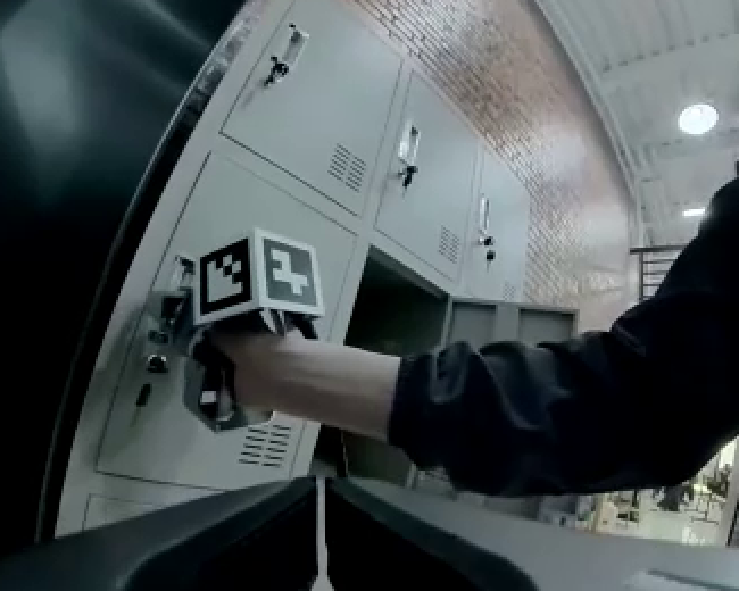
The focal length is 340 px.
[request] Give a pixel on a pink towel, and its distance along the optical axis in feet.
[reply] not in the image
